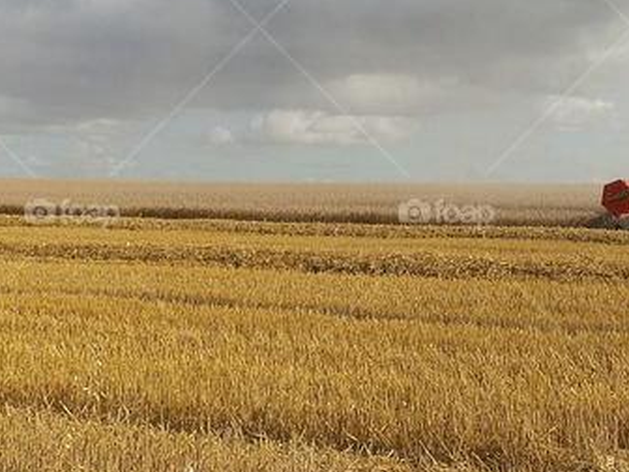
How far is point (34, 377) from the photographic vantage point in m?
8.58

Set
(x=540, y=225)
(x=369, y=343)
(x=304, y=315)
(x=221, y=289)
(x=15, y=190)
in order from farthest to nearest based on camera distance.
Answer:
(x=15, y=190) → (x=540, y=225) → (x=221, y=289) → (x=304, y=315) → (x=369, y=343)

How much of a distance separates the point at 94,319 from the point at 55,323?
526 millimetres

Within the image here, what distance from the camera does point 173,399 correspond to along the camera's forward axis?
781 centimetres

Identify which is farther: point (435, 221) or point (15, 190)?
point (15, 190)

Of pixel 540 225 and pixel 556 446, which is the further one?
pixel 540 225

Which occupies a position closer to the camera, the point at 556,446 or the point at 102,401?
the point at 556,446

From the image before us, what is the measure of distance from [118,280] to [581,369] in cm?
896

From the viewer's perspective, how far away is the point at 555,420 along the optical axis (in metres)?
7.06

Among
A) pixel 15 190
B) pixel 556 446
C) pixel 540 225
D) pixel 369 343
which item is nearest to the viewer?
pixel 556 446

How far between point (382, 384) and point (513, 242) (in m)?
14.7

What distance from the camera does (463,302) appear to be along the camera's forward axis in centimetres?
1325

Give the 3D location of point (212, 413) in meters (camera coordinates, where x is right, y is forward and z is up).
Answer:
(-0.66, 7.49, -1.16)

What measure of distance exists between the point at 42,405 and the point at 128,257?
1282cm

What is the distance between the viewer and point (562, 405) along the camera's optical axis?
7362 millimetres

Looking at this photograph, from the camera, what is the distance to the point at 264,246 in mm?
21996

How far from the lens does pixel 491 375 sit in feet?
27.3

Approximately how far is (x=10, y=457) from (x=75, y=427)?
86cm

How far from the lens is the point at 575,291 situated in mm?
14226

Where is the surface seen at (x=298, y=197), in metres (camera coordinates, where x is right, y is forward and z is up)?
(-0.67, 51.25, 1.79)

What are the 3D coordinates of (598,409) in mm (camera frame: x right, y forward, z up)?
(1871, 7262, -1138)

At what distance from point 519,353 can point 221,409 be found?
3169mm

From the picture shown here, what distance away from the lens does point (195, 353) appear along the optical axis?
9587 millimetres
